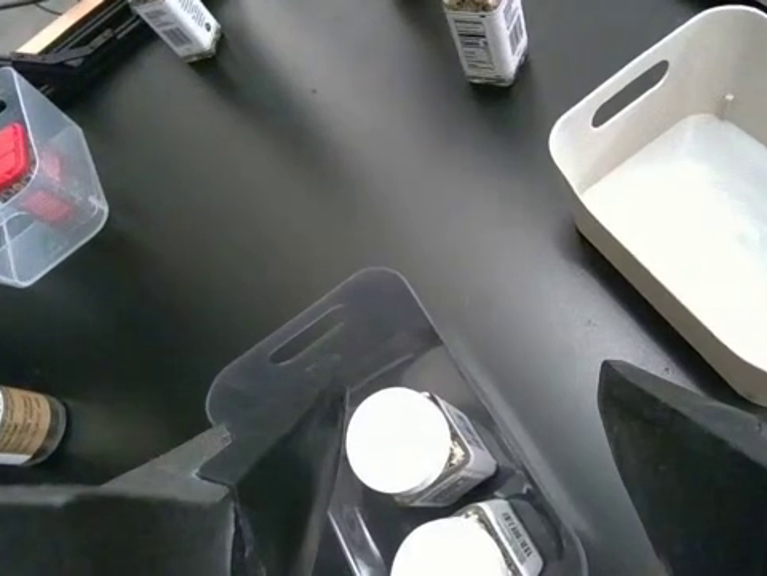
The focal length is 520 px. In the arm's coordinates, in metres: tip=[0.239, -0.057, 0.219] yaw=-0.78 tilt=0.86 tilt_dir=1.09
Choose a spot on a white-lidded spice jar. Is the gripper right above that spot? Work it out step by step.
White-lidded spice jar: pixel (417, 455)
Spot straight below the gripper: (566, 479)
Offset right in the image ~ -0.050 m
Offset up in the image ~ 0.001 m
Image right, in the arm's axes = (cos(yaw), sin(yaw)) = (cos(-0.78), sin(-0.78)) = (0.711, -0.703)
Image up, in the arm's axes = (-sin(yaw), cos(yaw)) = (0.703, 0.711)
Move = offset right * image right + offset up * image up = -0.050 * (0.711, -0.703) + 0.001 * (0.703, 0.711) = (-0.035, 0.036) m
Target = tip + move = (0.239, -0.057) + (-0.035, 0.036) = (0.204, -0.021) m
Distance to move = sqrt((-0.035)**2 + 0.036**2) = 0.050 m
Lined up (within 0.02 m)? 0.050 >= 0.02, so no
